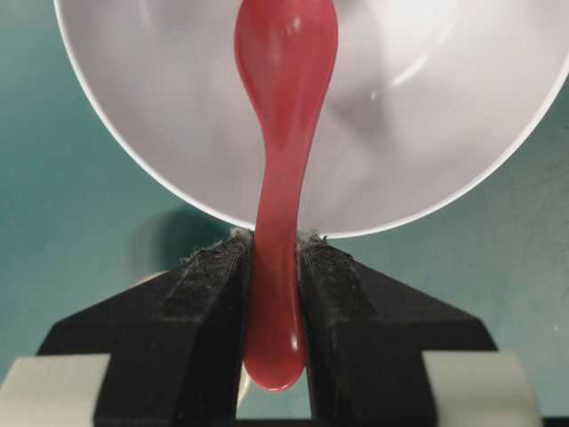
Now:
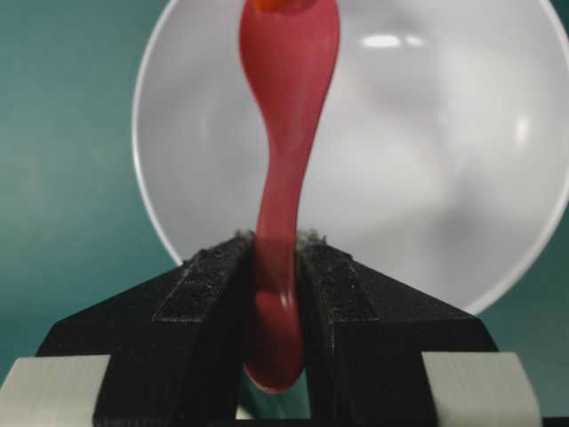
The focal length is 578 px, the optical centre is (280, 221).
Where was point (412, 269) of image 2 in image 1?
[402, 128]
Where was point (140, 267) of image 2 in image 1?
[91, 122]
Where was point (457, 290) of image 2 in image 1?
[453, 157]
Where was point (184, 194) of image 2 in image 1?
[135, 50]
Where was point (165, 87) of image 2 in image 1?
out of view
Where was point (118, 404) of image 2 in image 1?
on the gripper
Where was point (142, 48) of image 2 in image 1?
out of view
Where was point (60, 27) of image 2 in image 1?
out of view
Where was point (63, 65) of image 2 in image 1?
out of view
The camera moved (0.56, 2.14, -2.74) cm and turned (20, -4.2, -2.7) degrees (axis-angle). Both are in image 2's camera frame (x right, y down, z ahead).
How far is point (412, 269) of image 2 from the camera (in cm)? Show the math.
Same point in image 1: (402, 128)
Lens distortion: small
With the camera's turn undone = (402, 128) rotated by (-20, 4.2, 2.7) degrees = (448, 339)
Parallax in y = 339 - 269 = 70 px
Pixels from centre = 339 - 221 = 118 px
Depth = (focal length · move down - pixels from centre · move ahead) / parallax = (578 · 2.14 - 118 · (-2.74)) / 70 = (1236.92 - (-323.32)) / 70 = 1560.24 / 70 = 22.3 cm
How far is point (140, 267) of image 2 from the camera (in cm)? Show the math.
Same point in image 1: (91, 122)
Lens distortion: small
With the camera's turn undone = (91, 122) rotated by (-20, 4.2, 2.7) degrees = (137, 318)
Parallax in y = 318 - 267 = 51 px
Pixels from centre = 318 - 221 = 97 px
Depth = (focal length · move down - pixels from centre · move ahead) / parallax = (578 · 2.14 - 97 · (-2.74)) / 51 = (1236.92 - (-265.78)) / 51 = 1502.7 / 51 = 29.5 cm
